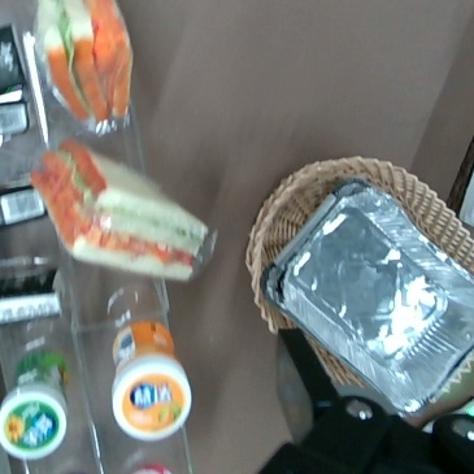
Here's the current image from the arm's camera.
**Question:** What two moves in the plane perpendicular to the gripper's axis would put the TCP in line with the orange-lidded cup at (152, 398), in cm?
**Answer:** left by 0.3 centimeters, then down by 13.0 centimeters

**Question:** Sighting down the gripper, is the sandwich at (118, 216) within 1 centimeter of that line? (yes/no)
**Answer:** no

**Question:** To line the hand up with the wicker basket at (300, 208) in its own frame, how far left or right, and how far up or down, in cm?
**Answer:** right by 14.8 centimeters, then down by 4.4 centimeters

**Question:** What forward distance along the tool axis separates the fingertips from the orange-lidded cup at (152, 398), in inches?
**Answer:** approx. 6.7 inches

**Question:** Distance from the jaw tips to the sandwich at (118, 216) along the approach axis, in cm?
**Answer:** approx. 15.8 centimeters

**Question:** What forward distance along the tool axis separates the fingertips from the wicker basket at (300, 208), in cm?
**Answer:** approx. 37.9 centimeters

